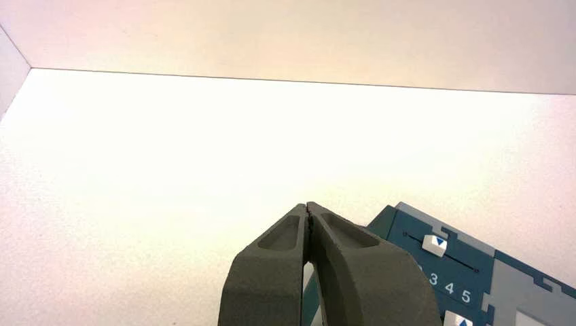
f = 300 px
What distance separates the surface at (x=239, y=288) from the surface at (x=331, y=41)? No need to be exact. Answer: 44 centimetres
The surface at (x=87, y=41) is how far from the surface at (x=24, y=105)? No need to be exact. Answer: 13 centimetres
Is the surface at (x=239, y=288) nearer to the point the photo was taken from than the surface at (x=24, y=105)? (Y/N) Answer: Y
